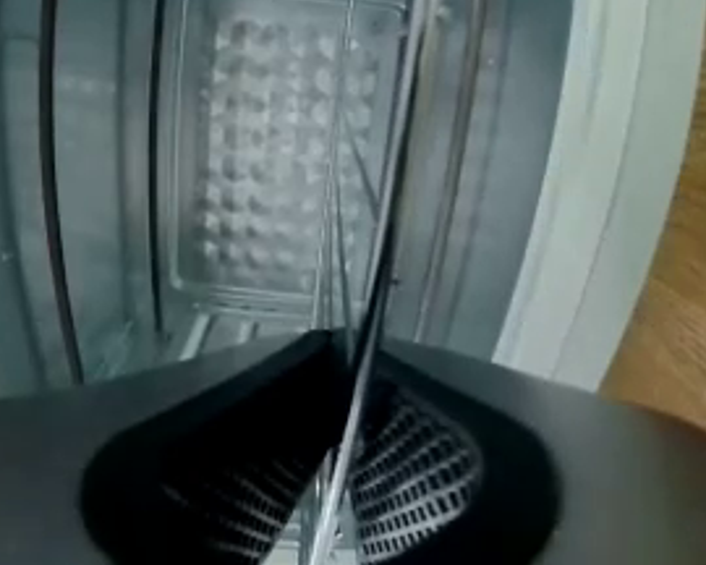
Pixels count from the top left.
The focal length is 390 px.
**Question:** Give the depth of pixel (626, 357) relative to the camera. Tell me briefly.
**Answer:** I'd say 12.7 cm.

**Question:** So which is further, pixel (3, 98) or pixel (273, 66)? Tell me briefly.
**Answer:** Pixel (273, 66).

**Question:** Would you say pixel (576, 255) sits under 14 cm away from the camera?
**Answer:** Yes

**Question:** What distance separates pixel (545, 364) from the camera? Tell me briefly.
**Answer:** The camera is 13.4 cm from pixel (545, 364).

